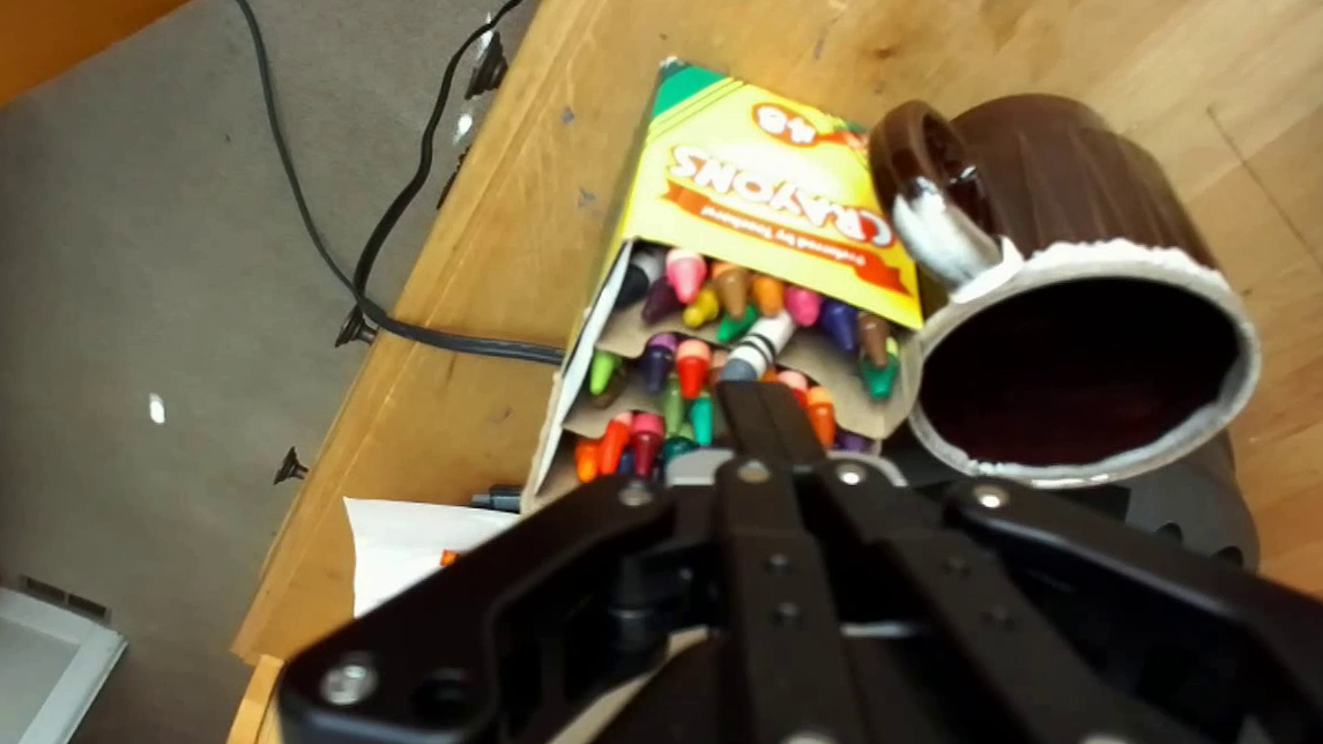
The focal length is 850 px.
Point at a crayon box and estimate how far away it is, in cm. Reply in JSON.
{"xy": [751, 192], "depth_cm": 21.2}
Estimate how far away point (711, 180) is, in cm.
21.1
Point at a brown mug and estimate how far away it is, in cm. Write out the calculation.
Location: (1090, 342)
Opposite edges: (1042, 96), (1099, 482)
Size in the image = √((1099 − 1042)² + (482 − 96)²) = 390 px
Actual size ≈ 10.0 cm
Depth = focal length × actual size ÷ size in the image = 850 × 10.0 ÷ 390 = 21.8 cm
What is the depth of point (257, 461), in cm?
190.4
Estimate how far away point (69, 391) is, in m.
1.838
